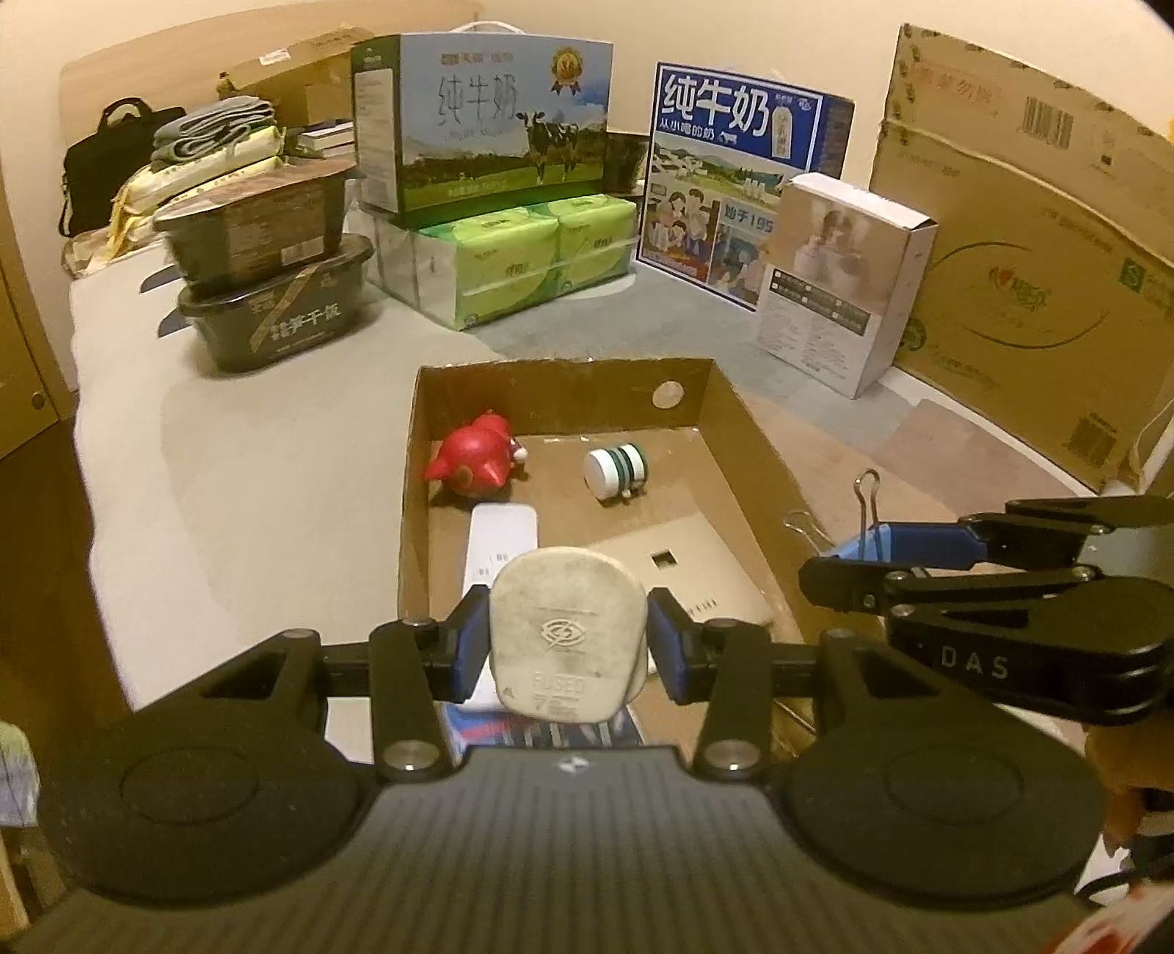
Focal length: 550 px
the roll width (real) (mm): 41
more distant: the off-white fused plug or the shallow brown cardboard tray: shallow brown cardboard tray
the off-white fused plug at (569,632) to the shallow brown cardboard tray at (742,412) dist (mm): 256
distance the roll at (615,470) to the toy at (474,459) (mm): 87
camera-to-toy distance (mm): 321
